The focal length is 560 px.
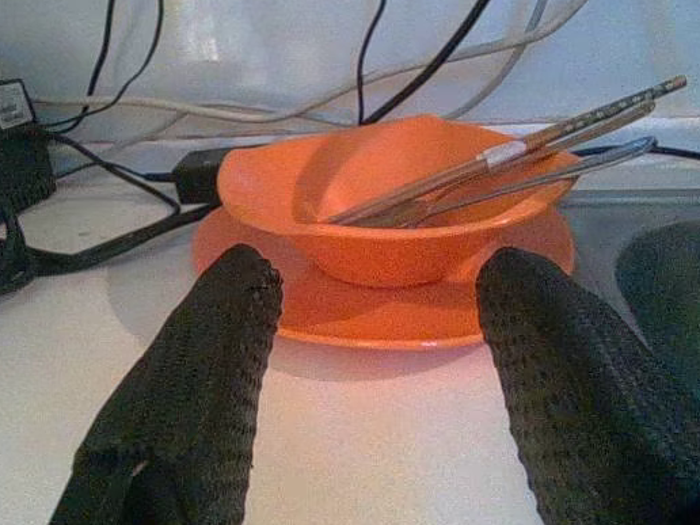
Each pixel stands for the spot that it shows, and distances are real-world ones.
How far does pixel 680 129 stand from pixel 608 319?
440mm

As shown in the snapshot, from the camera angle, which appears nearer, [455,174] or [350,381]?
[350,381]

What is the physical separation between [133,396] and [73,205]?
0.461 metres

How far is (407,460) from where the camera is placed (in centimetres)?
20.3

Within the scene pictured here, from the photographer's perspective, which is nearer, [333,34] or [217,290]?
[217,290]

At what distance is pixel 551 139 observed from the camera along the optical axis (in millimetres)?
320

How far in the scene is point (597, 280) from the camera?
309 millimetres

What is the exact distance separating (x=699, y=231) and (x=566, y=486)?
0.368 meters

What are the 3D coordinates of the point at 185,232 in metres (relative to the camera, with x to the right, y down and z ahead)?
(-0.122, -0.022, 0.401)

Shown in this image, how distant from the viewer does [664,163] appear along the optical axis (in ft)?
1.450

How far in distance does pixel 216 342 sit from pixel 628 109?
301 millimetres

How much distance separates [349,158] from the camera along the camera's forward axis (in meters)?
0.376

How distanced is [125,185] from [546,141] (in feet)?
1.211

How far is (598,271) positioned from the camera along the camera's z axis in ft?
1.041

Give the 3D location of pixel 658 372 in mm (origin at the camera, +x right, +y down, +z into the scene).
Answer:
(37, 13, 67)

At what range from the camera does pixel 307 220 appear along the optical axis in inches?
13.53

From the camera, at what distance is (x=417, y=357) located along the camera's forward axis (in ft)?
0.837

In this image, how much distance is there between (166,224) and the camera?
1.264 ft

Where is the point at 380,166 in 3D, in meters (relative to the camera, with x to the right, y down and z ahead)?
(0.021, -0.066, 0.375)

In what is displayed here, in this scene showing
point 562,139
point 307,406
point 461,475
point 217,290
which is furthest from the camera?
point 562,139

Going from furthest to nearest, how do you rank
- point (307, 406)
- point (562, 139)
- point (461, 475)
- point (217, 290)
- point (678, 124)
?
1. point (678, 124)
2. point (562, 139)
3. point (307, 406)
4. point (461, 475)
5. point (217, 290)

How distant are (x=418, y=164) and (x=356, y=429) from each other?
0.206 metres

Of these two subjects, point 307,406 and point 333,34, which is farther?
point 333,34
